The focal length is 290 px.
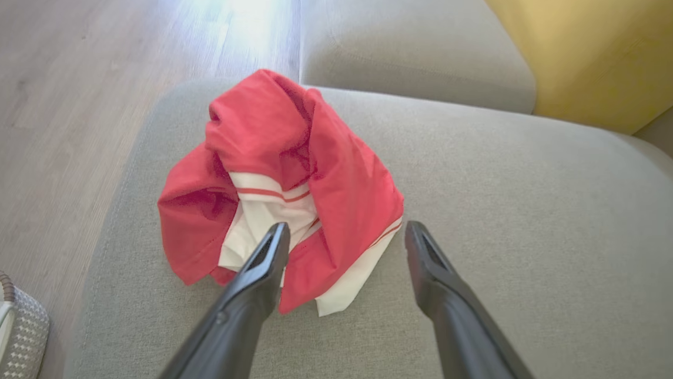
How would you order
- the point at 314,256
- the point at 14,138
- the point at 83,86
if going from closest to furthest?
1. the point at 314,256
2. the point at 14,138
3. the point at 83,86

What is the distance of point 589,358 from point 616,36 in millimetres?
624

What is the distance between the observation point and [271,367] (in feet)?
0.840

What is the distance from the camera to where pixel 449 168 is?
1.494ft

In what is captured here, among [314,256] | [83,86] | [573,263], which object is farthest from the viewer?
[83,86]

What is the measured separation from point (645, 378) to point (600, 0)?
0.687 m

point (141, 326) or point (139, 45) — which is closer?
point (141, 326)

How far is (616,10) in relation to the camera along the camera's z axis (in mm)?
546

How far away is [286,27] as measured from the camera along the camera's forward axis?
131.1 centimetres

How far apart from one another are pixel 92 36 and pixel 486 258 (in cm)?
135.0

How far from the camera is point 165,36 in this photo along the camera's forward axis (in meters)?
1.083

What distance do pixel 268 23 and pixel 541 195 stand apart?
1.311 m

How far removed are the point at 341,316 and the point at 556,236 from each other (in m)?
0.354

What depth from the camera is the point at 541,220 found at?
0.435m

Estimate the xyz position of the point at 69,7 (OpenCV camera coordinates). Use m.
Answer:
(-0.999, -0.680, 1.059)

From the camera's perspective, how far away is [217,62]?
106.4 cm

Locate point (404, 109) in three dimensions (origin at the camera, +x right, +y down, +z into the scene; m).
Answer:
(0.118, -0.139, 0.507)

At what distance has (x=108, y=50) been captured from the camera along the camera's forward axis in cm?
96.6

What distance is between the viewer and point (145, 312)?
262mm

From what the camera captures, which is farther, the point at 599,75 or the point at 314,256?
the point at 599,75

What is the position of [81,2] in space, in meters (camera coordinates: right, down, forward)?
(-0.979, -0.718, 1.094)

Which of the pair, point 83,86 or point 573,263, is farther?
point 83,86

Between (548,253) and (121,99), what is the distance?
3.572 feet
